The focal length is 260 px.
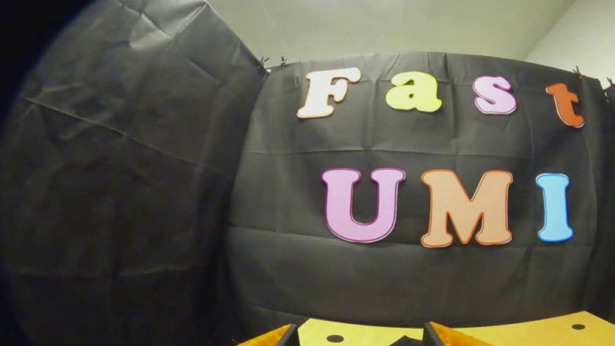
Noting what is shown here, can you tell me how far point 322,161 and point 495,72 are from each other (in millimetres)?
907

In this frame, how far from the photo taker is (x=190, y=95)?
79.2 cm

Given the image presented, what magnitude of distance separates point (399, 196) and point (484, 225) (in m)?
0.318

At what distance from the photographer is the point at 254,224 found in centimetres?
96.5

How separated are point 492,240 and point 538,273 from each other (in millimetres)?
232

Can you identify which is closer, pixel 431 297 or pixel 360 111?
pixel 431 297

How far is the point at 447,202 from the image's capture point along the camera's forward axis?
2.333 ft

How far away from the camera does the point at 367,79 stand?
1.031 m

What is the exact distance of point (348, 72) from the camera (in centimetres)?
110.1

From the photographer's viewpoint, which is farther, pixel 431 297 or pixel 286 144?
pixel 286 144

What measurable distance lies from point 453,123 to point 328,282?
0.813 meters

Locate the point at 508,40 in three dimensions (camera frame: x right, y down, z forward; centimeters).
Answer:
(158.5, -144.6, 133.5)

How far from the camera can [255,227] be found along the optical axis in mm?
957

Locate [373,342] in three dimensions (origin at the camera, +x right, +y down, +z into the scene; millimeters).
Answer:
(161, 538, 528)

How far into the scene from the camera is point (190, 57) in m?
0.756

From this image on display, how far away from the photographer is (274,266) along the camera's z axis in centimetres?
87.5

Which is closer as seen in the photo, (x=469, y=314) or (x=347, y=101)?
(x=469, y=314)
